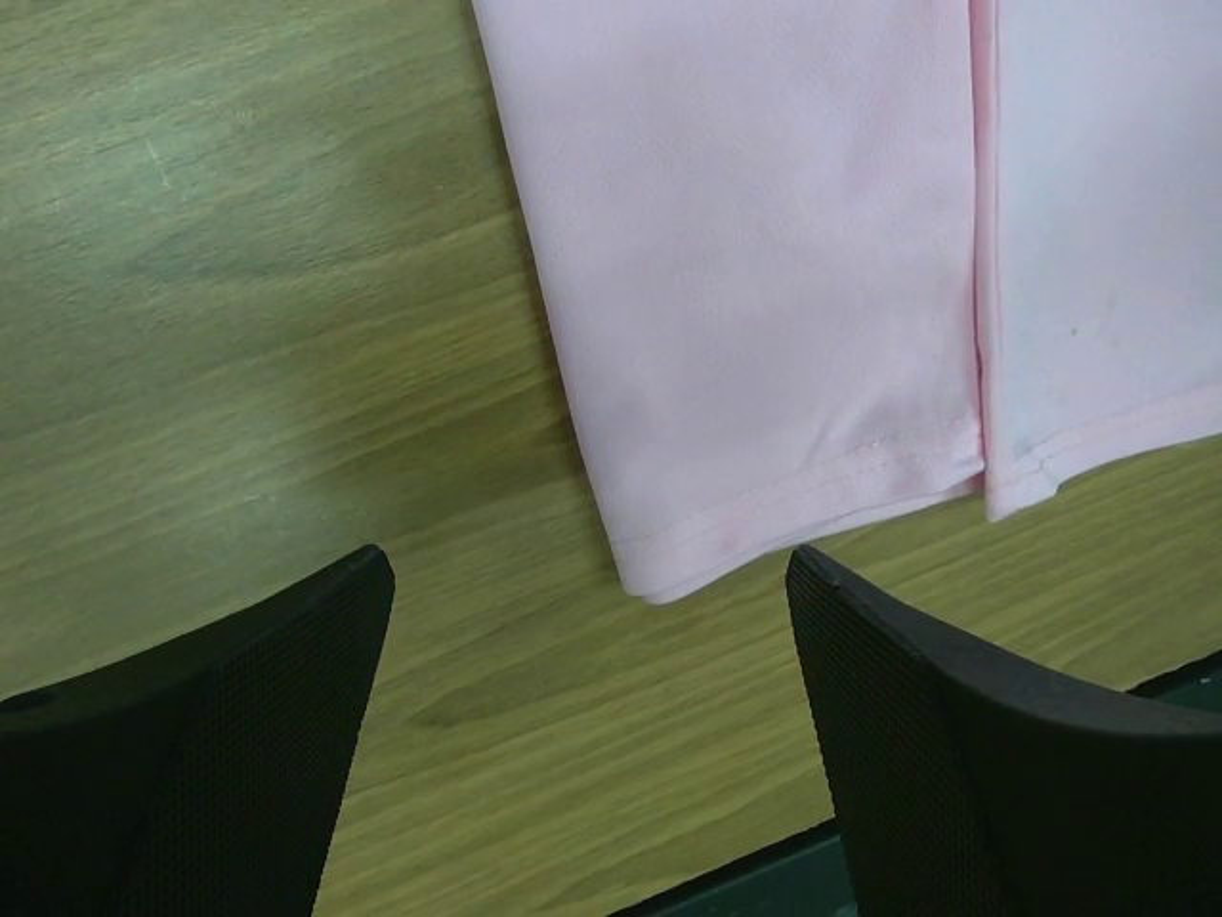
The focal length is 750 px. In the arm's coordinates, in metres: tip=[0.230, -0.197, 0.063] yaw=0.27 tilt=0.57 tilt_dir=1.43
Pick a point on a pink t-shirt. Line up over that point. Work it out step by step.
Pink t-shirt: at (764, 287)
Where the gripper would land: (544, 474)
Offset right in the image ~ 0.056 m
Offset up in the image ~ 0.047 m
Image right, in the arm's axes = (cos(yaw), sin(yaw)) = (cos(0.27), sin(0.27)) = (0.964, 0.267)
Image up, in the arm's axes = (-sin(yaw), cos(yaw)) = (-0.267, 0.964)
Move = offset right * image right + offset up * image up = 0.056 * (0.964, 0.267) + 0.047 * (-0.267, 0.964) = (0.041, 0.060) m
Goal = tip + move = (0.230, -0.197) + (0.041, 0.060) = (0.271, -0.137) m
Length of the move = sqrt(0.041**2 + 0.060**2) = 0.073 m
Already lined up (within 0.02 m)? 0.073 >= 0.02, so no
